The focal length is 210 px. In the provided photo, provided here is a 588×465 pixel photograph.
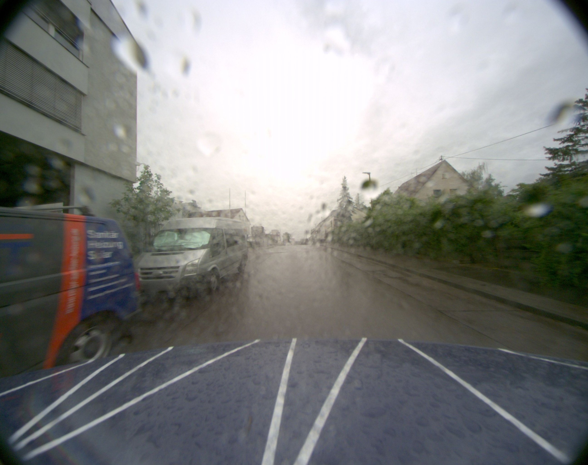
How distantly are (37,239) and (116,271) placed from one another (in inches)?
35.6

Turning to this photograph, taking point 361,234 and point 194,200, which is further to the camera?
point 194,200

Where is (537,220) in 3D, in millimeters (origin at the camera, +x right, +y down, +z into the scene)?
(6018, -356, 5117)

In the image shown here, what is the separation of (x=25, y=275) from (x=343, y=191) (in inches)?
1362

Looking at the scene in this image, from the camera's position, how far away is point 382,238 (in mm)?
14766

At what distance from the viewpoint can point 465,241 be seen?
26.7 ft

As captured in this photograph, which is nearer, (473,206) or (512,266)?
(512,266)

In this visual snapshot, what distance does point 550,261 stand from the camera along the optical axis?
496 centimetres

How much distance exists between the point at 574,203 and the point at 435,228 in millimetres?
4553

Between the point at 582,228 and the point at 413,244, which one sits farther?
the point at 413,244

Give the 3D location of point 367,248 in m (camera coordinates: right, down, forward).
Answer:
(6.43, 1.23, 18.28)

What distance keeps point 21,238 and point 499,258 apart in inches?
407

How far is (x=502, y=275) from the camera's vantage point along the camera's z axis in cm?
628

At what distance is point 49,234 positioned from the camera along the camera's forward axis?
2142 mm

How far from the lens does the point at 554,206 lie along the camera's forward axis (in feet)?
15.5

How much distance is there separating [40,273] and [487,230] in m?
13.8

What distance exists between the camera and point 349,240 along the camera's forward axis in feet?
76.2

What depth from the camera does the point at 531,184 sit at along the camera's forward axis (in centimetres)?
2911

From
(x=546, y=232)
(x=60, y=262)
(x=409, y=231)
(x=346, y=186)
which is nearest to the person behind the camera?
(x=60, y=262)

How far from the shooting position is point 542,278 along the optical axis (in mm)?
5358

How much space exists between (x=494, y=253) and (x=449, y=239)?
8.22 feet

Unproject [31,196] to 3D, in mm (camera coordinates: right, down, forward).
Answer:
(-18345, -2689, 14356)

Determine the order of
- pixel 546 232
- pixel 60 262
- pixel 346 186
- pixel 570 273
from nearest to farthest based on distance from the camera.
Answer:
pixel 60 262
pixel 570 273
pixel 546 232
pixel 346 186
